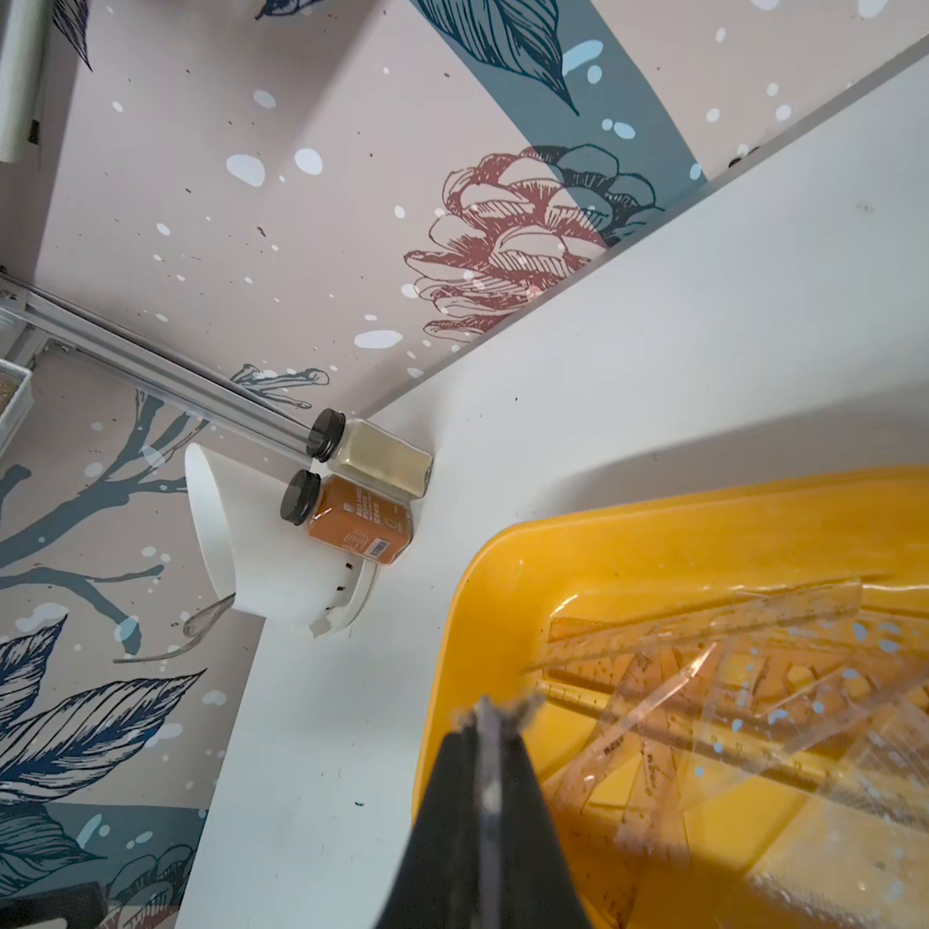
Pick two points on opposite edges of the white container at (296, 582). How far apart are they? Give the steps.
Actual size ≈ 17.8 cm
Opposite edges: (192, 515), (367, 593)
Apparent size = sqrt((367 - 192)^2 + (593 - 515)^2) = 192 px
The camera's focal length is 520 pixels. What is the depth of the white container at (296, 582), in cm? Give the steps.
Depth = focal length * actual size / apparent size = 520 * 17.8 / 192 = 48.2 cm
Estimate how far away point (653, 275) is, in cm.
36.4
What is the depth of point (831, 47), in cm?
31.4
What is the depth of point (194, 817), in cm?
60.9
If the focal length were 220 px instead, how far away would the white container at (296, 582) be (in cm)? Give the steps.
Depth = focal length * actual size / apparent size = 220 * 17.8 / 192 = 20.4 cm
